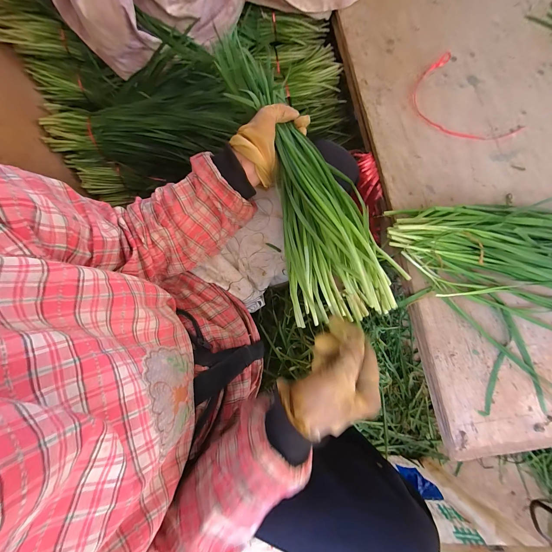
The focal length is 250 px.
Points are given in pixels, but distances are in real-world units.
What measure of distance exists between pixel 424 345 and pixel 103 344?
39.4cm

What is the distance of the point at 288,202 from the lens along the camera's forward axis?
0.30 metres

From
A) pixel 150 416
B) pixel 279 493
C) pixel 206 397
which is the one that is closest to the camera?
pixel 150 416

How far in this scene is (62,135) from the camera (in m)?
0.54

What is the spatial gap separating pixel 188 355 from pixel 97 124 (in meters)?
0.56

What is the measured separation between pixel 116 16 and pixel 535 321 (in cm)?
80.8

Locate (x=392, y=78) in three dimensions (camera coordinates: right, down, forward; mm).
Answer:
(209, -353, 440)

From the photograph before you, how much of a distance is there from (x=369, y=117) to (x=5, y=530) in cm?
57.6

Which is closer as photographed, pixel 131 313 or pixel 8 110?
pixel 131 313

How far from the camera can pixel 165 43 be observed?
45.4 centimetres

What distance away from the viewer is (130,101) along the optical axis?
0.54 m

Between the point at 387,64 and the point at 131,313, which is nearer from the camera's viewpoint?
the point at 131,313

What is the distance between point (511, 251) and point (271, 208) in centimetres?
34.1

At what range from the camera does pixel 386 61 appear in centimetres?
45.0

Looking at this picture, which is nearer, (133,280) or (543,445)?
(133,280)

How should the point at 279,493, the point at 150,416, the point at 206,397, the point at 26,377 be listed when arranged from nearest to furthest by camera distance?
the point at 26,377 < the point at 150,416 < the point at 279,493 < the point at 206,397

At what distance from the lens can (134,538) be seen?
0.20m

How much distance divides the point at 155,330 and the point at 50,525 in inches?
5.90

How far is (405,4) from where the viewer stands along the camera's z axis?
18.60 inches

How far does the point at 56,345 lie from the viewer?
6.74 inches

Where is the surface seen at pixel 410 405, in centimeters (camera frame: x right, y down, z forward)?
(36.0, 34.8, 65.8)

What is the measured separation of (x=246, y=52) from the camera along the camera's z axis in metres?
0.37

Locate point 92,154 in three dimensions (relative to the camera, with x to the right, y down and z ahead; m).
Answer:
(-0.426, -0.282, 0.570)
